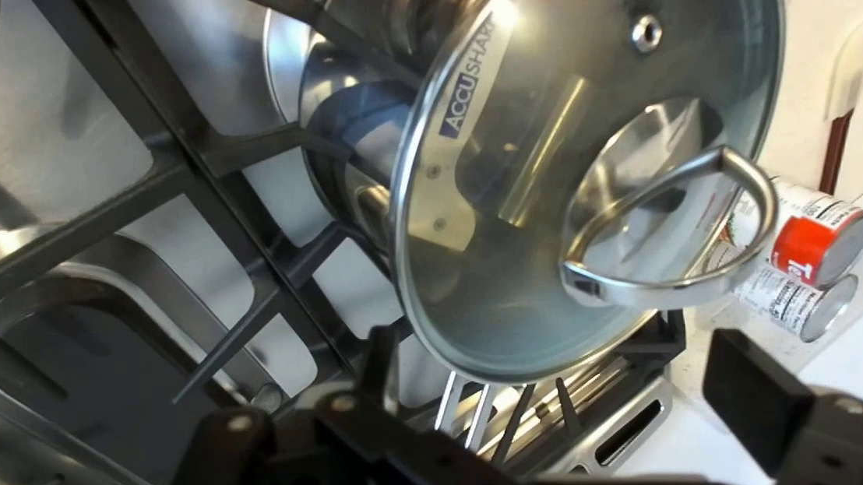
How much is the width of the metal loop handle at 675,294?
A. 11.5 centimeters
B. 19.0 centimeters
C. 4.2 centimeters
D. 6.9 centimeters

C

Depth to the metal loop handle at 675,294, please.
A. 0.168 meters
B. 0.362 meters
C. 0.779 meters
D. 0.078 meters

A

